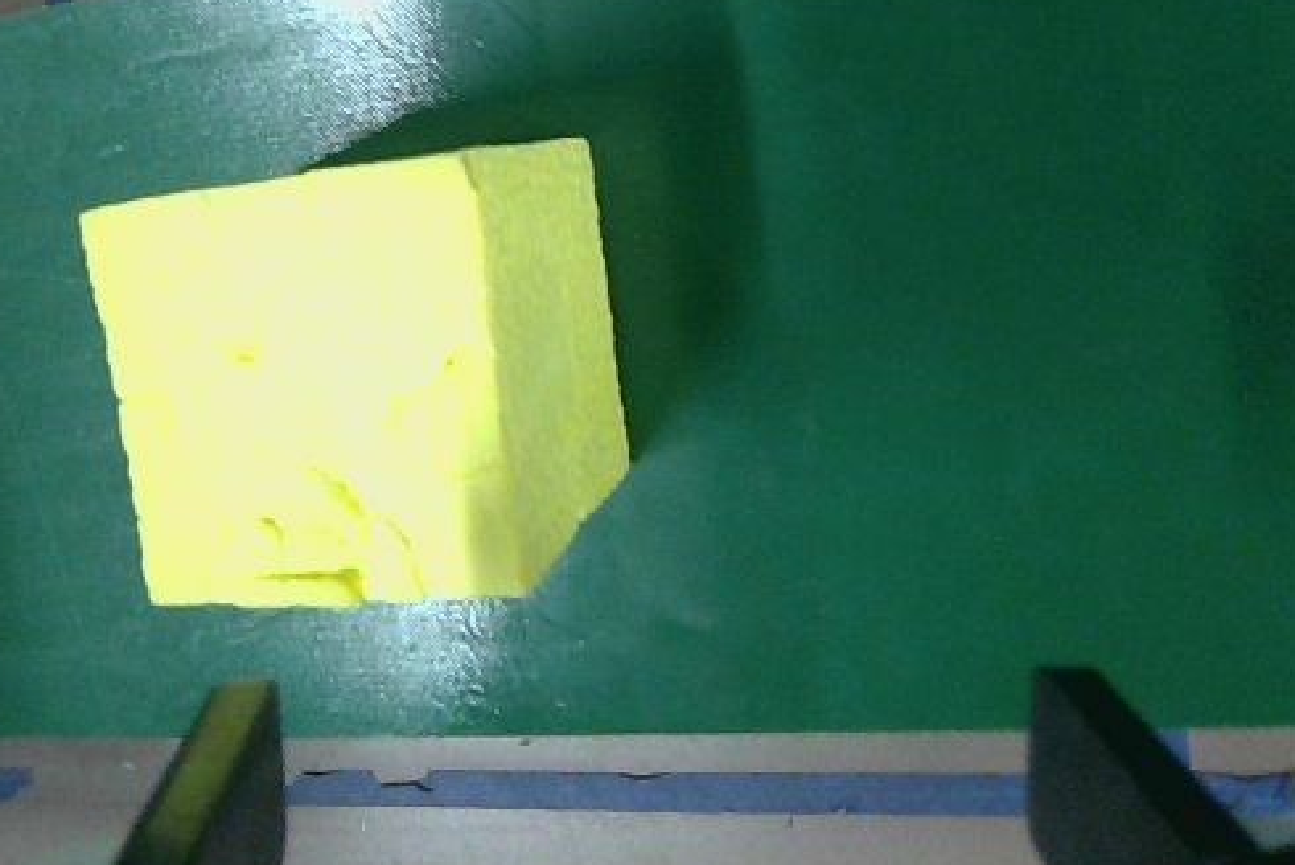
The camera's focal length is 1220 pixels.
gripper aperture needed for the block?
The span of the block from edge to edge is 3.1 in.
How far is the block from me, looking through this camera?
In camera coordinates, the block has a depth of 6.4 in.
